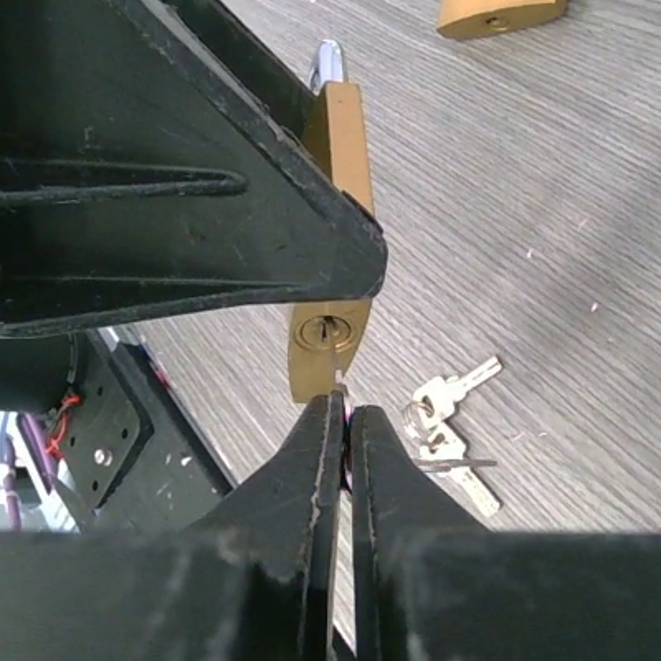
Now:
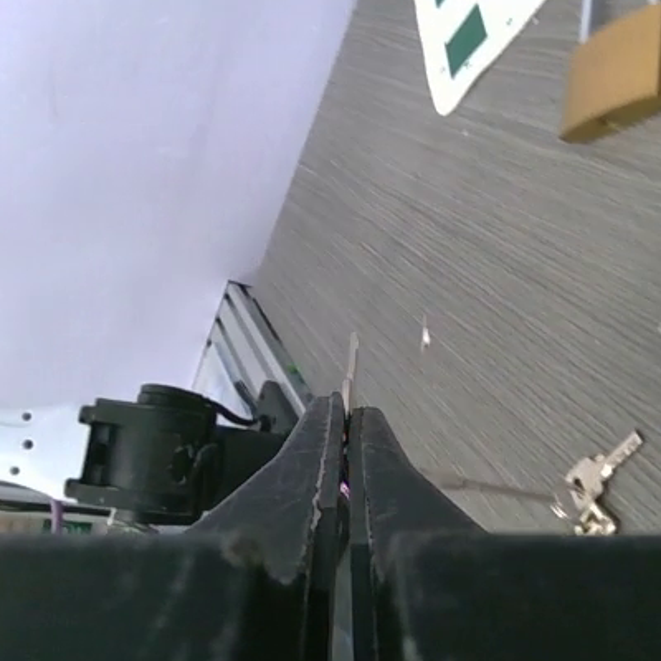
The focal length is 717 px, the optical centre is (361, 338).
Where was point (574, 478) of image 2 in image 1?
[422, 396]
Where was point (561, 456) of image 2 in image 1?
[407, 373]
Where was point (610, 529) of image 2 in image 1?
[465, 455]
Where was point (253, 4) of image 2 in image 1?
out of view
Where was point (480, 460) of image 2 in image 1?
hidden
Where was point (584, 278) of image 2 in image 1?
[447, 189]
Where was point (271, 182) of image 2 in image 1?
hidden
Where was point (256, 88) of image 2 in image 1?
out of view
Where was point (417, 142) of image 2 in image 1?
out of view
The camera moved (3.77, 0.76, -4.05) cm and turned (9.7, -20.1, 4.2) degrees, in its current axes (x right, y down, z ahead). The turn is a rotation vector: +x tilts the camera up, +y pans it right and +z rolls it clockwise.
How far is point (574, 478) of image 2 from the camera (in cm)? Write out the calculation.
Match in image 1: (422, 396)
Lens distortion: small
With the camera's turn undone = (422, 396) rotated by (-9.7, 20.1, -4.2) degrees = (711, 519)
Parallax in x = 711 − 574 = 137 px
Pixels from centre = 711 − 361 = 350 px
Depth = (focal length × move right − pixels from centre × move ahead) ÷ parallax = (717 × 3.77 − 350 × (-4.05)) ÷ 137 = (2703.09 − (-1417.5)) ÷ 137 = 4120.59 ÷ 137 = 30.1 cm
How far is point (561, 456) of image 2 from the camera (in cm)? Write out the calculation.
Match in image 1: (407, 373)
Lens distortion: small
With the camera's turn undone = (407, 373) rotated by (-9.7, 20.1, -4.2) degrees = (689, 493)
Parallax in x = 689 − 561 = 128 px
Pixels from centre = 689 − 361 = 328 px
Depth = (focal length × move right − pixels from centre × move ahead) ÷ parallax = (717 × 3.77 − 328 × (-4.05)) ÷ 128 = (2703.09 − (-1328.4)) ÷ 128 = 4031.49 ÷ 128 = 31.5 cm
